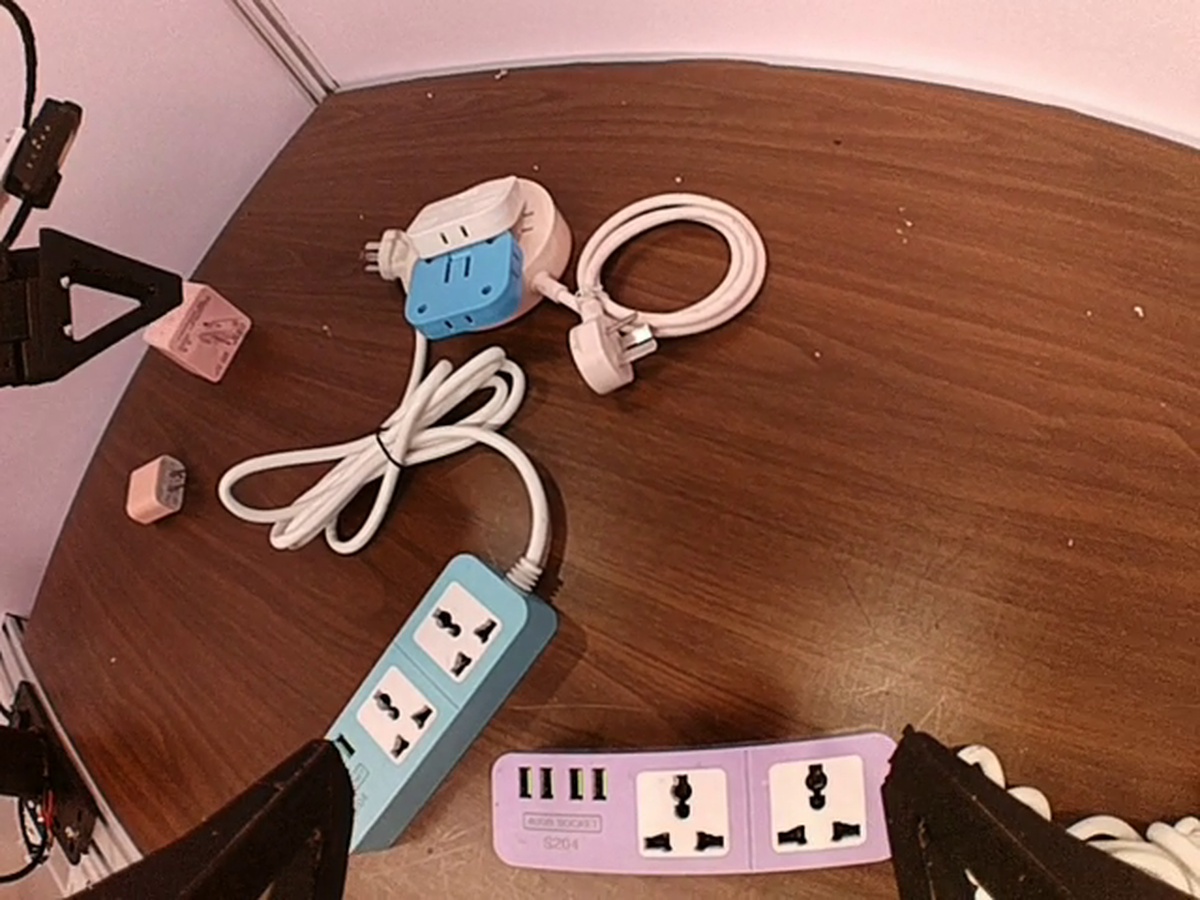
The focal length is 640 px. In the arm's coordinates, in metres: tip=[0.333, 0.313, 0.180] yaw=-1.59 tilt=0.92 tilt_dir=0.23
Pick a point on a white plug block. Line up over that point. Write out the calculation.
White plug block: pixel (681, 805)
Where the gripper would land: (740, 759)
Error right in the picture ≈ -0.023 m
Error up in the picture ≈ -0.016 m
Picture right, in the arm's axes = (cos(yaw), sin(yaw)) = (cos(-1.59), sin(-1.59)) = (-0.019, -1.000)
Picture up, in the arm's axes = (-sin(yaw), cos(yaw)) = (1.000, -0.019)
Move = error right × picture right + error up × picture up = -0.023 × (-0.019, -1.000) + (-0.016) × (1.000, -0.019) = (-0.016, 0.023) m
Goal = tip + move = (0.333, 0.313) + (-0.016, 0.023) = (0.317, 0.336) m
Length of the move = √((-0.016)² + 0.023²) = 0.028 m
Lined up to begin with (within 0.02 m)? 0.028 ≥ 0.02, so no
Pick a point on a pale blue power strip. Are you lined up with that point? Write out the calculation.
Pale blue power strip: pixel (477, 632)
Where the gripper would land: (740, 759)
Error right in the picture ≈ -0.110 m
Error up in the picture ≈ 0.056 m
Picture right, in the arm's axes = (cos(yaw), sin(yaw)) = (cos(-1.59), sin(-1.59)) = (-0.019, -1.000)
Picture up, in the arm's axes = (-sin(yaw), cos(yaw)) = (1.000, -0.019)
Move = error right × picture right + error up × picture up = -0.110 × (-0.019, -1.000) + 0.056 × (1.000, -0.019) = (0.058, 0.109) m
Goal = tip + move = (0.333, 0.313) + (0.058, 0.109) = (0.391, 0.422) m
Length of the move = √(0.058² + 0.109²) = 0.123 m
Lined up (within 0.02 m)? 0.123 ≥ 0.02, so no
